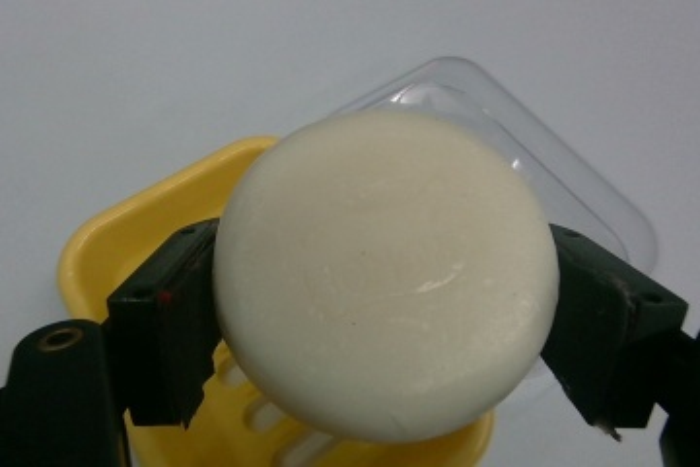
Q1. How wide does the round cream-white soap bar measure? Use cm.
A1. 6.1 centimetres

Q2. What's the depth to the round cream-white soap bar? Use cm.
A2. 7.2 centimetres

